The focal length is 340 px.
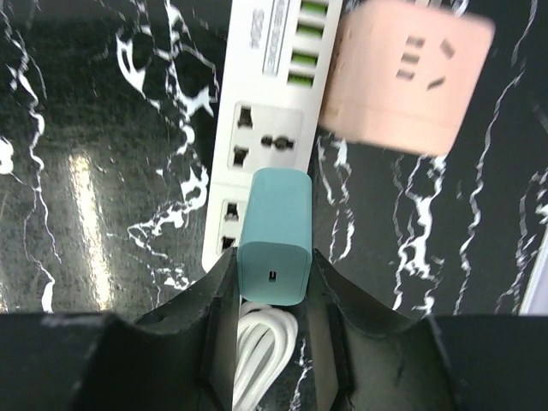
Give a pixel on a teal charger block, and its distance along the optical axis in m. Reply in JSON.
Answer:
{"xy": [274, 227], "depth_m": 0.122}

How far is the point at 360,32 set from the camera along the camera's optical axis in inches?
5.56

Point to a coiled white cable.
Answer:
[261,342]

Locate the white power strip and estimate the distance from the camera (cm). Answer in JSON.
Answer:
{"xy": [261, 141], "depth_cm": 16.6}

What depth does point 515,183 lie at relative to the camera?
226mm

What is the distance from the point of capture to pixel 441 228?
9.11 inches

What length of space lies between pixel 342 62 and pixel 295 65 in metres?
0.021

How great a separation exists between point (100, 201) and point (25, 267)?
0.221 ft

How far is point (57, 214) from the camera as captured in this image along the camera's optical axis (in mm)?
198

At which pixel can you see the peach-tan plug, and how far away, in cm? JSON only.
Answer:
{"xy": [402, 81], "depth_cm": 14.0}

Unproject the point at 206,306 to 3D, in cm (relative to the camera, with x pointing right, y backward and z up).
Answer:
(-1.7, -8.2, -2.4)

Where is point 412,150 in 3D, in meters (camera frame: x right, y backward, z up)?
(0.061, -0.152, 0.027)

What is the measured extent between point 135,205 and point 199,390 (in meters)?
0.159

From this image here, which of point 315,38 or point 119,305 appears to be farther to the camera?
point 119,305

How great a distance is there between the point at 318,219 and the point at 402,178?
0.060 meters

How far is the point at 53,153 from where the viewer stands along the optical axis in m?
0.186

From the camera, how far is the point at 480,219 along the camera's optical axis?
23.2 centimetres

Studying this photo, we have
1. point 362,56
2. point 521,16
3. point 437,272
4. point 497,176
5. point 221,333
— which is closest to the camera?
point 221,333

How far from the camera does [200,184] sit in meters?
0.201

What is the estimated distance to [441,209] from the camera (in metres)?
0.226

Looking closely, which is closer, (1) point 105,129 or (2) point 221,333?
(2) point 221,333
